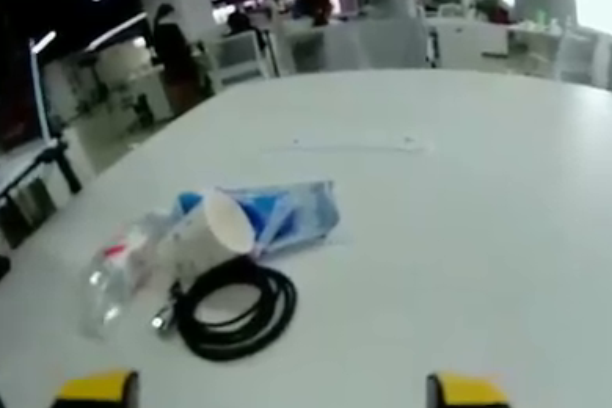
How long is the white paper cup at <215, 233> in reality? Report lengths in m. Format: JSON -> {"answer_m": 0.093}
More than 0.1 meters wide: is that true of the white paper cup at <215, 233>? Format: JSON -> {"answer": false}
How far off is the white paper cup at <215, 233> from whoever took this picture? Report lengths in m. Format: JSON -> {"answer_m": 0.279}
Find the distance between the blue plastic packet at <287, 214> and the camera. Report lengths in m. Format: JSON -> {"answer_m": 0.366}
